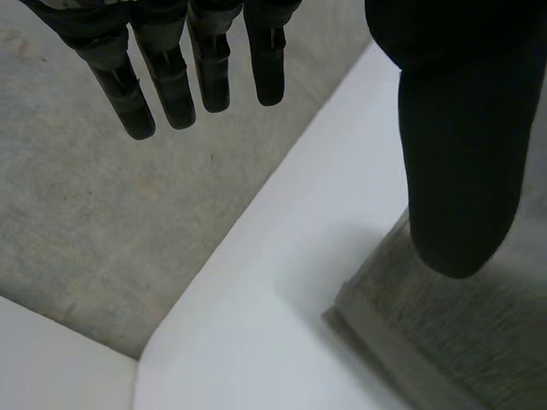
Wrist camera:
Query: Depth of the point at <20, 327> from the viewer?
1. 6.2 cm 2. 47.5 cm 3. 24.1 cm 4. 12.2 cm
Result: 2.
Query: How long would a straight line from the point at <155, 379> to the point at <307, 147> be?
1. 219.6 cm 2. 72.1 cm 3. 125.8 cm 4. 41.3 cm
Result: 4.
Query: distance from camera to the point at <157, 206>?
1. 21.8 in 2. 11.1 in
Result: 1.
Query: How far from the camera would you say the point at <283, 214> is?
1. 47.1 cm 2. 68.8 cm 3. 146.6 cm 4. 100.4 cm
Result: 1.
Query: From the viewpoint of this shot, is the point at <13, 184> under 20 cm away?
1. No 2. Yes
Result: 1.
